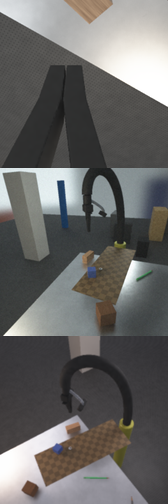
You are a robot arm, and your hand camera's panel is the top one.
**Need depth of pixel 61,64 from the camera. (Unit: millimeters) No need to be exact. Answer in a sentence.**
Its depth is about 1161 mm.

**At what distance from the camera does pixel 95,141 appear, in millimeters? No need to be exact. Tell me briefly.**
Roughly 79 mm.

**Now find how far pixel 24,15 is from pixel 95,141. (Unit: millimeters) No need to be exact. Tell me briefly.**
257 mm

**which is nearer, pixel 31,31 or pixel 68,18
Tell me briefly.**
Closer: pixel 68,18

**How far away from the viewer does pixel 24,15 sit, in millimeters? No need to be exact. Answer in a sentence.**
I'd estimate 300 mm.

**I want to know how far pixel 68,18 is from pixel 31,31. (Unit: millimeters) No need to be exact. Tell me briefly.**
Roughly 780 mm in a straight line.

